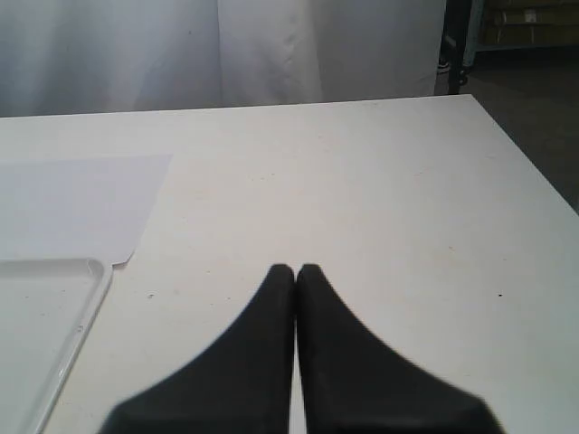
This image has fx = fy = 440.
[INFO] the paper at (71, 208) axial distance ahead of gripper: 0.34 m.
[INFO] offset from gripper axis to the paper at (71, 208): Left 0.23 m and down 0.10 m.
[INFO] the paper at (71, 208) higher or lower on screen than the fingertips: Higher.
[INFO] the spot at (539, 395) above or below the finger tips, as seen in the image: Below.
